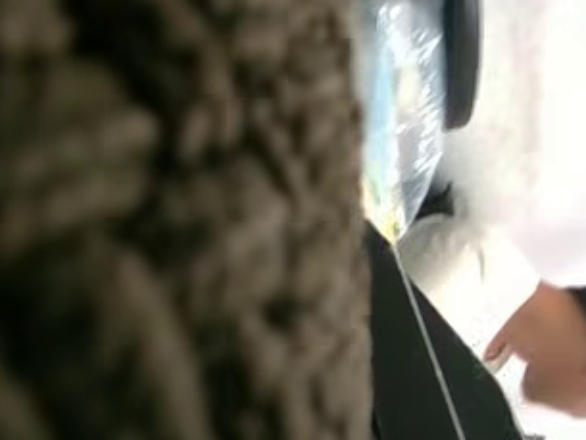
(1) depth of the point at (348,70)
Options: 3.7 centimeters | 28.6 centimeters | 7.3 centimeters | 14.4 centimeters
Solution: 7.3 centimeters
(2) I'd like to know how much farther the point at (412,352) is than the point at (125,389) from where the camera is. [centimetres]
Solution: 2.2 centimeters.
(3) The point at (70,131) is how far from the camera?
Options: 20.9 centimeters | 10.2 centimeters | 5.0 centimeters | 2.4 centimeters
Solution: 5.0 centimeters
